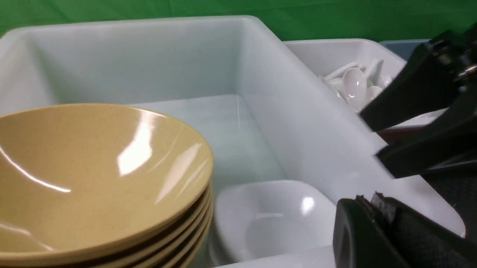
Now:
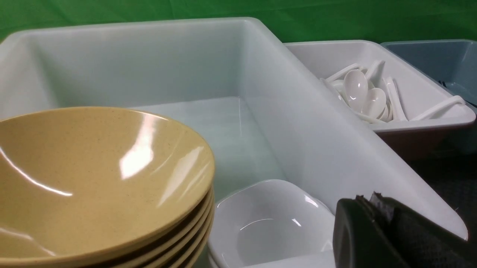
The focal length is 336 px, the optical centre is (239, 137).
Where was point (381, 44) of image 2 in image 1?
[380, 42]
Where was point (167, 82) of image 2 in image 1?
[166, 80]
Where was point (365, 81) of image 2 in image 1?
[363, 79]
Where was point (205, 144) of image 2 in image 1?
[203, 141]
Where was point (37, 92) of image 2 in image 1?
[35, 89]
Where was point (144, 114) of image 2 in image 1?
[142, 111]
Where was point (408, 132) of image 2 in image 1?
[406, 130]
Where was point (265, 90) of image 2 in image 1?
[264, 88]
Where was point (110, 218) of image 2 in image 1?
[108, 214]
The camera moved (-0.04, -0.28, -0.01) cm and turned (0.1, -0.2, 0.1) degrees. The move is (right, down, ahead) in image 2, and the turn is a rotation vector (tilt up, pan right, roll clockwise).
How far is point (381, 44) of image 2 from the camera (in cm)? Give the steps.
Match in image 1: (380, 42)
Lens distortion: small
Without the rotation = (380, 42) rotated by (-0.1, 0.2, -0.1) degrees = (381, 42)
Shift in y = 42 - 44 = -2 px, too small to triangulate
Depth by eye ~ 70.4 cm
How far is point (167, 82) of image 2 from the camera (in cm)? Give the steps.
Match in image 1: (166, 80)
Lens distortion: small
Without the rotation = (166, 80) rotated by (-0.1, 0.2, -0.1) degrees = (167, 81)
Shift in y = 81 - 82 = -1 px, too small to triangulate
Depth by eye ~ 63.2 cm
